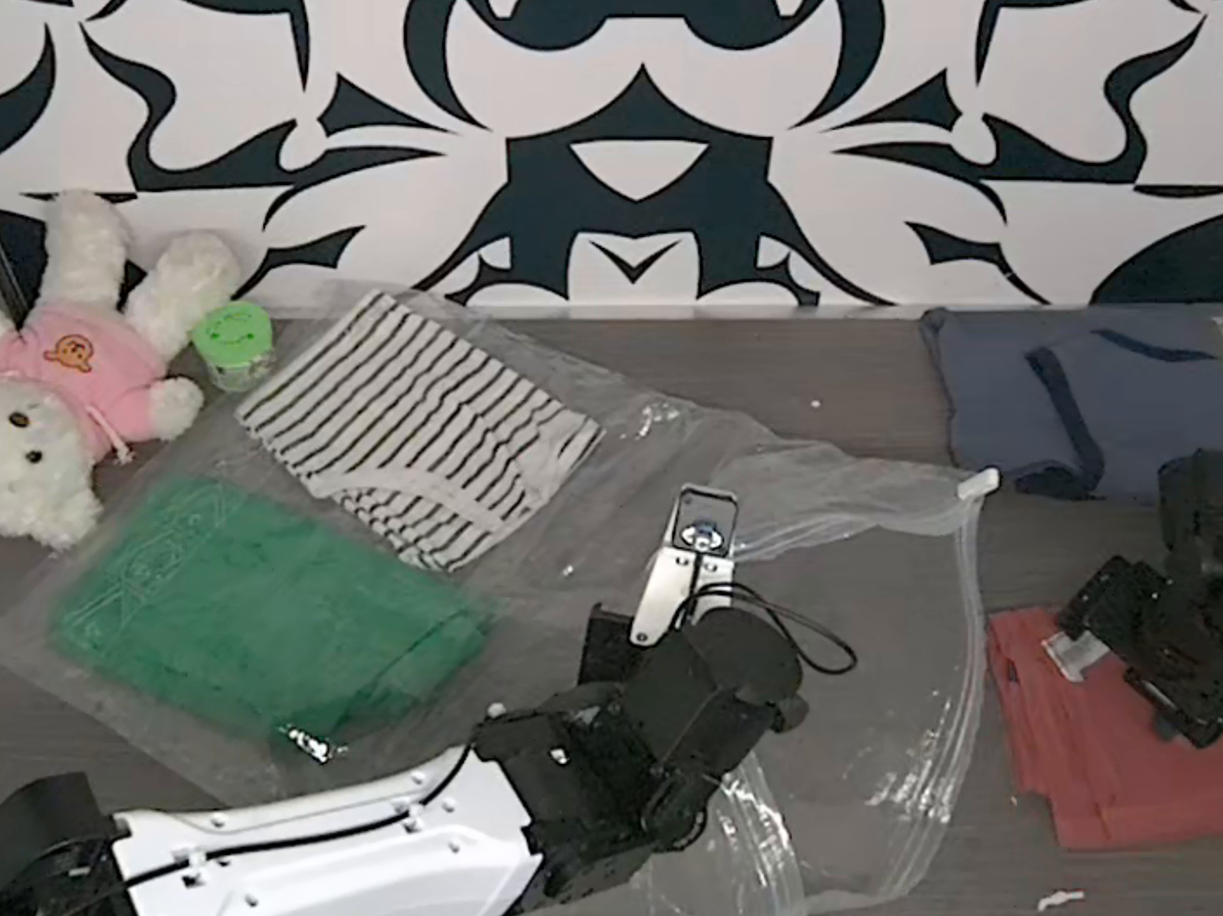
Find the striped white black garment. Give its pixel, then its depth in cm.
(449, 449), 111.5 cm
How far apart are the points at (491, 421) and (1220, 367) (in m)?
0.665
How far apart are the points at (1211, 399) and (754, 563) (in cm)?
56.7
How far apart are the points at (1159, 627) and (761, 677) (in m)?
0.370
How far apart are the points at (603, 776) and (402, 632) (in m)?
0.406
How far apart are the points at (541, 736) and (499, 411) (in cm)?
54.6
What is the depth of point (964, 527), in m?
0.886
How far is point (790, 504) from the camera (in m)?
1.041
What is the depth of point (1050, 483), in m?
1.086
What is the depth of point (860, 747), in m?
0.958
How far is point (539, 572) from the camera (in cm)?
102.0
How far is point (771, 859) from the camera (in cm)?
76.2
